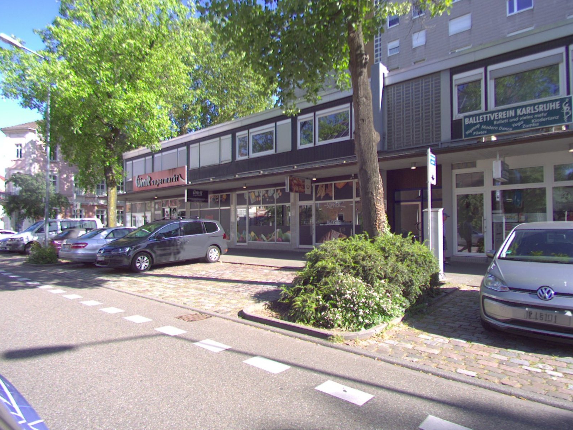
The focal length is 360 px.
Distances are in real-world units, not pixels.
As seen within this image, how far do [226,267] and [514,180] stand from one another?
10.1 metres

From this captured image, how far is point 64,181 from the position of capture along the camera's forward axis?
138 feet

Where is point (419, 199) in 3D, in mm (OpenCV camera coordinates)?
(6353, -731, 16953)

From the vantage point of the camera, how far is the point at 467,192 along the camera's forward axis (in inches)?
485

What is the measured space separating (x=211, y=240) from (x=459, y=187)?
951 cm

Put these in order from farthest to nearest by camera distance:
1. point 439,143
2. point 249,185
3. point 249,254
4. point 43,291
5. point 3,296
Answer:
point 249,185
point 249,254
point 439,143
point 43,291
point 3,296

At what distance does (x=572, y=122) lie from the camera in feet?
29.0

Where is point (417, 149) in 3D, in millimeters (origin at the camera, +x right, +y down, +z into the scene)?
(4959, -2397, 13462)

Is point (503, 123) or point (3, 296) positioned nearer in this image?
point (3, 296)

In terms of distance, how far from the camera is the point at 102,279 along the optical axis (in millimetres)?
10697

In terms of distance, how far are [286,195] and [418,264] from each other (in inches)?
472

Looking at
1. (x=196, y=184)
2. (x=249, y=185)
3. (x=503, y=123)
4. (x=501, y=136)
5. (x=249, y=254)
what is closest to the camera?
(x=503, y=123)

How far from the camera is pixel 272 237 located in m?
18.4

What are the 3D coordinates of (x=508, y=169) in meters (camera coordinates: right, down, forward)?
(6.80, -1.35, 10.88)

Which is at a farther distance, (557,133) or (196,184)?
(196,184)

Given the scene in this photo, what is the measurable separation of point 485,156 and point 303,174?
22.2 ft

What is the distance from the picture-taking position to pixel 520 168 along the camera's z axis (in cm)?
1135

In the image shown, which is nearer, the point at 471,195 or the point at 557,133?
the point at 557,133

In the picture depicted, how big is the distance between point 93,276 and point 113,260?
806 millimetres

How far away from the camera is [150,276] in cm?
1109

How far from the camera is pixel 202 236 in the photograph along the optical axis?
1361 centimetres

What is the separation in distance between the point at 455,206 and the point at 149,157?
873 inches

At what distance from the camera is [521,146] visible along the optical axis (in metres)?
10.1
